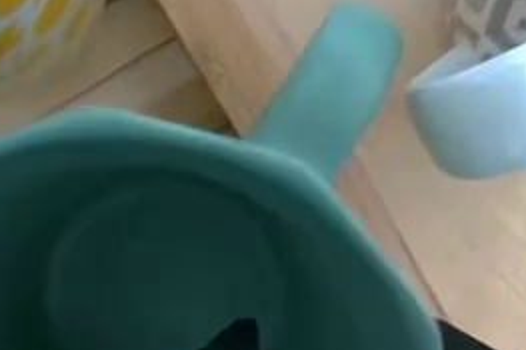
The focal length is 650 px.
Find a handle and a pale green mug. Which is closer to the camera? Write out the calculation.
Handle: pixel (319, 79), depth: about 9.9 cm
Pale green mug: pixel (67, 287), depth: about 16.2 cm
Compare the depths: 9.9 < 16.2
Closer: handle
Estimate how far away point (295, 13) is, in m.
0.178
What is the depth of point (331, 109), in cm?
9.8
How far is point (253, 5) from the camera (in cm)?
17.7
